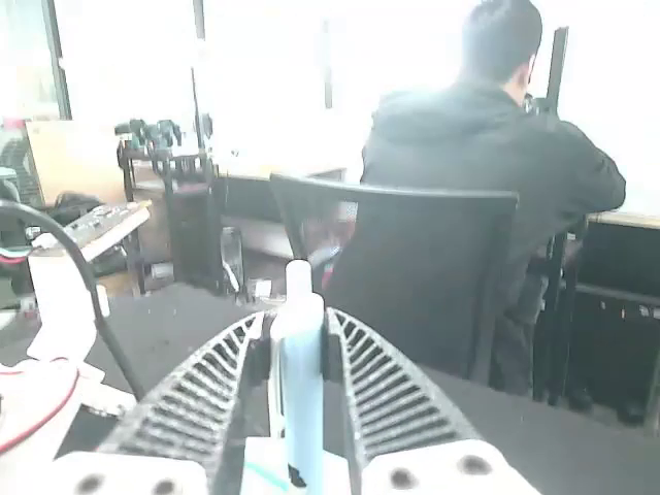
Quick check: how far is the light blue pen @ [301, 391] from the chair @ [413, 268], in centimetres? About 67.5 cm.
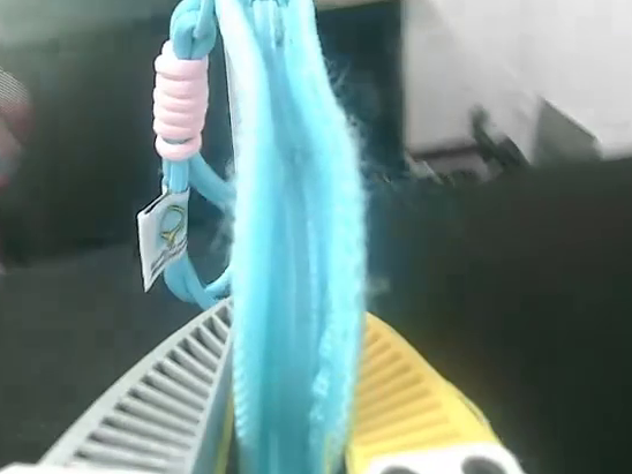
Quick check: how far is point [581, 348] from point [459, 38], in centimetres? About 115.4 cm.
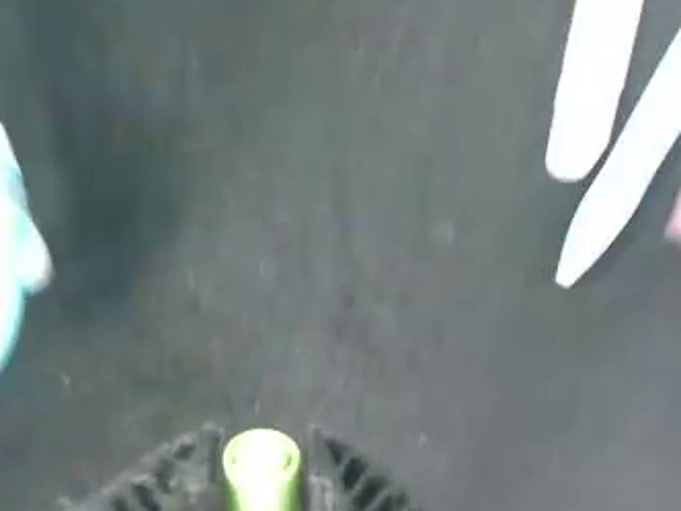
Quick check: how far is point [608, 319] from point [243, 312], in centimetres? About 8.6 cm.
